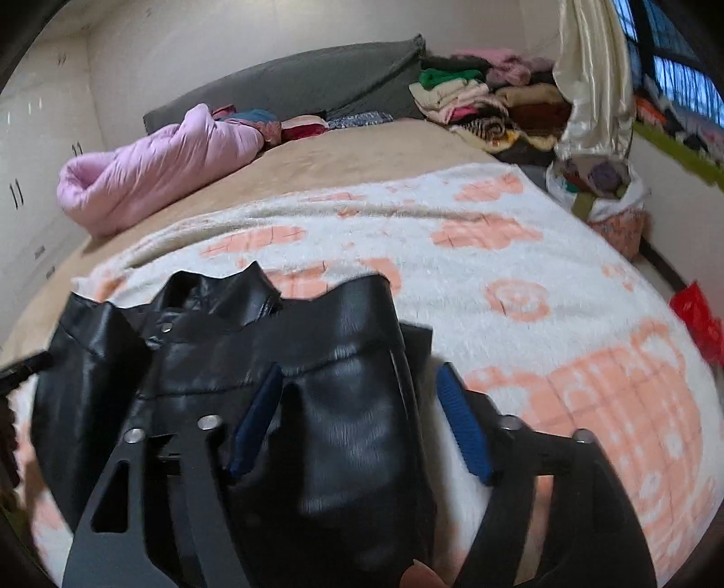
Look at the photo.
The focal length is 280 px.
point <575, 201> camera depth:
90 cm
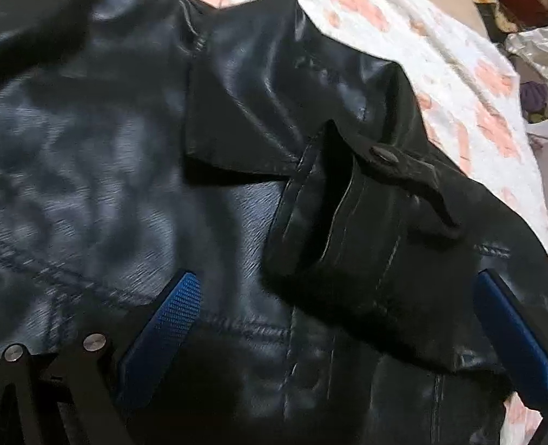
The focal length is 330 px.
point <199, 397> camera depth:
13 cm
